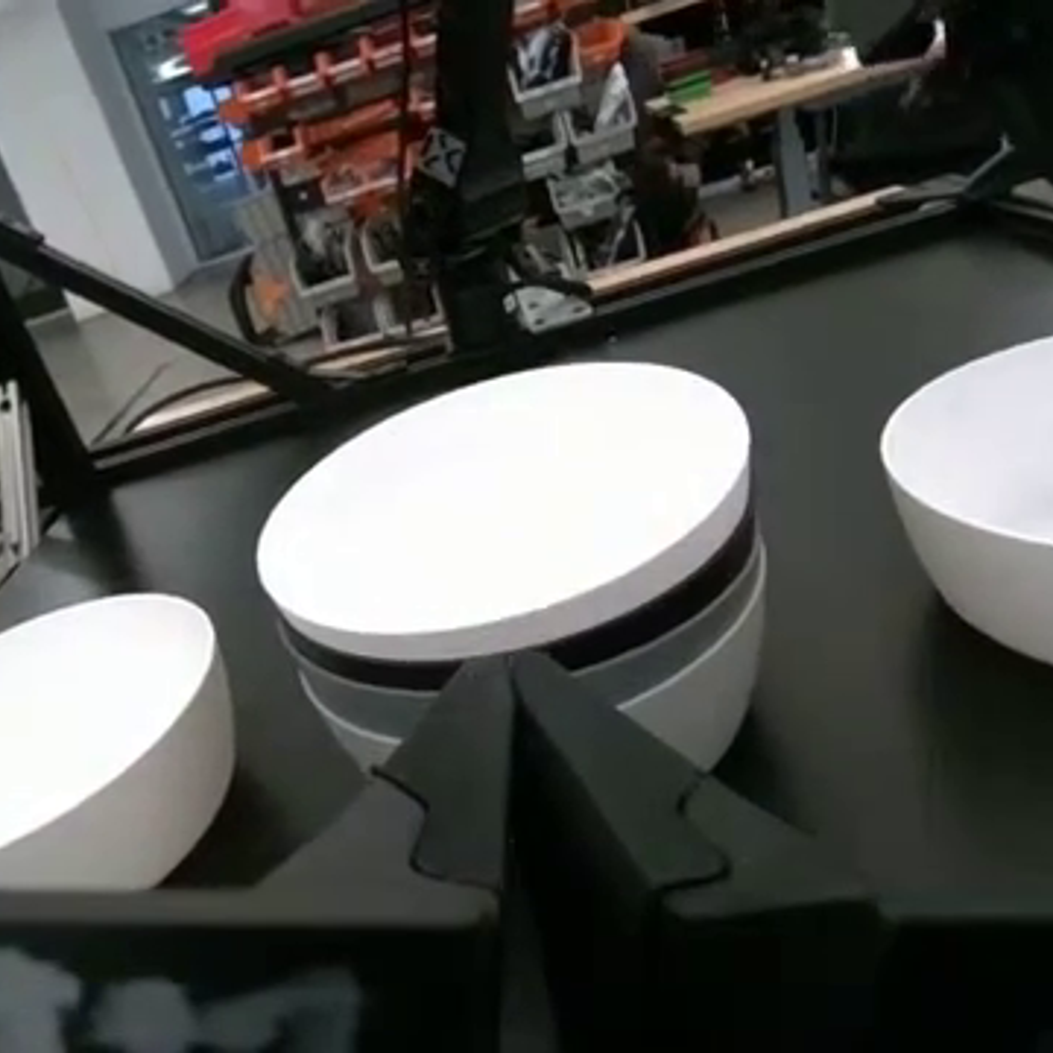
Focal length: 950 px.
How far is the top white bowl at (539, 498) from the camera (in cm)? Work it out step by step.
Real size ≈ 14.4 cm
Opposite edges: (270, 594), (747, 435)
Apparent size = √((747 - 270)² + (594 - 435)²) = 503 px
Distance = focal length · real size / apparent size = 950 · 14.4 / 503 = 27.2 cm
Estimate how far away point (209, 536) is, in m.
0.60
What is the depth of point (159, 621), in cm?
38.9
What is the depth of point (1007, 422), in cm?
35.1
